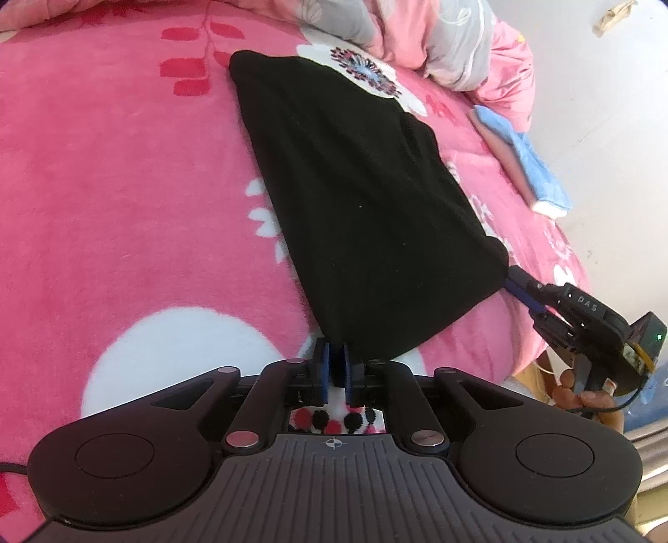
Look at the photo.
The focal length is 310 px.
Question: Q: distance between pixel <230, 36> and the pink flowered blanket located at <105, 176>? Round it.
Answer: Around 27 centimeters.

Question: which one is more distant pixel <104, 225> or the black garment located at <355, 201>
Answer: The black garment located at <355, 201>.

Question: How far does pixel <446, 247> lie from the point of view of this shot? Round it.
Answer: Around 23 centimeters.

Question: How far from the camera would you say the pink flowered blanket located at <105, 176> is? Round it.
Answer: Around 13 centimeters.

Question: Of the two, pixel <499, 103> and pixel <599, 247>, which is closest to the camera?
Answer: Pixel <499, 103>.

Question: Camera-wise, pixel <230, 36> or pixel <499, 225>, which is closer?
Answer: Pixel <230, 36>.

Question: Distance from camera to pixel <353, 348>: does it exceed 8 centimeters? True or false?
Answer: True.

